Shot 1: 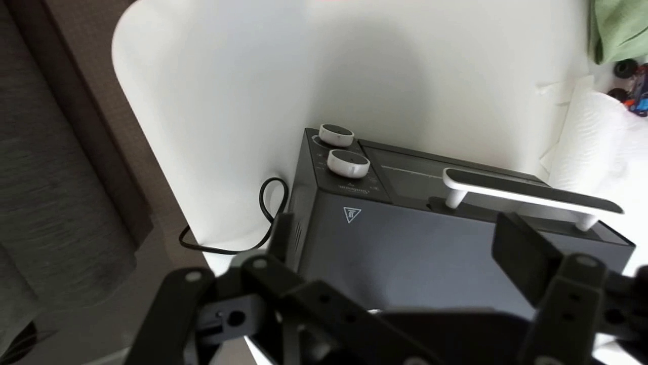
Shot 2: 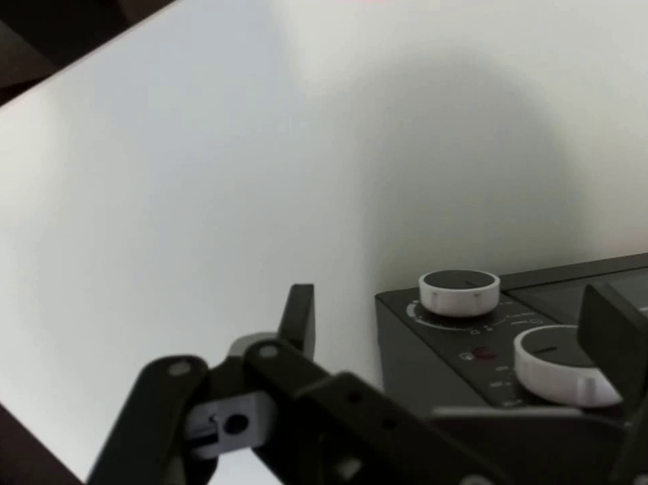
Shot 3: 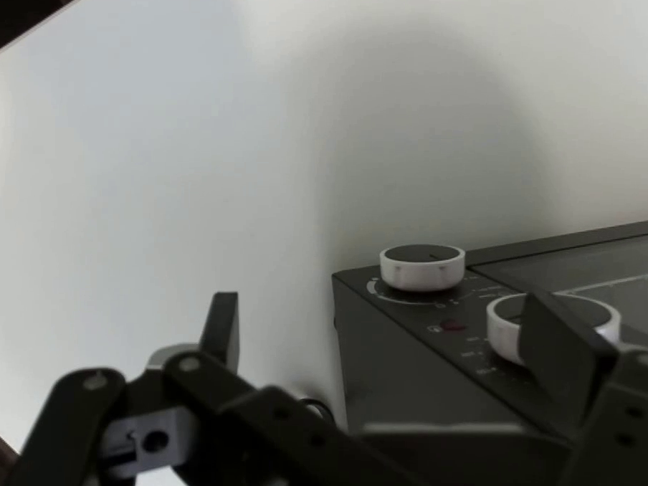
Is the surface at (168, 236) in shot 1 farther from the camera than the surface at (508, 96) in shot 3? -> Yes
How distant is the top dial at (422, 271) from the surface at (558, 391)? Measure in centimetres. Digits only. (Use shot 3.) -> 11.5
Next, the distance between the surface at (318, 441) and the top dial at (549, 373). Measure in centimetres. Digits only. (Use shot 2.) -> 10.7
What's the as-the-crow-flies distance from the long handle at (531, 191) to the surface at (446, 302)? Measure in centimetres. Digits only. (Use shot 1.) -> 14.2
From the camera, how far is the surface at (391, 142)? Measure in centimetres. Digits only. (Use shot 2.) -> 31.8
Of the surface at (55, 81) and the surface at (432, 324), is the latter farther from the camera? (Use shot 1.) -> No
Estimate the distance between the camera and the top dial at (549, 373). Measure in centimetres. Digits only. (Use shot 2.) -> 16.6
